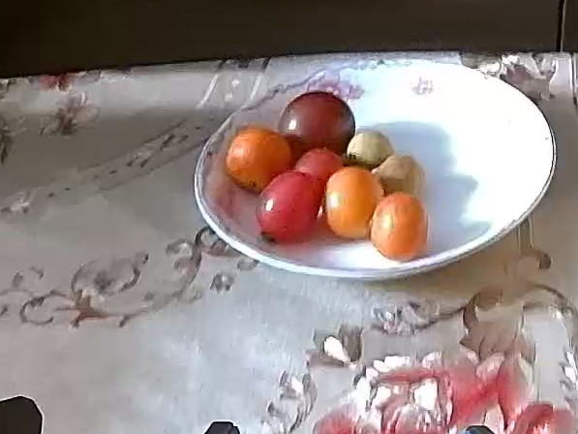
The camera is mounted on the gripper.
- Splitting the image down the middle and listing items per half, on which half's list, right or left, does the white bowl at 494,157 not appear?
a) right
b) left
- b
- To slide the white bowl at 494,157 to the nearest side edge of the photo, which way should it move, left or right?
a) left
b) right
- b
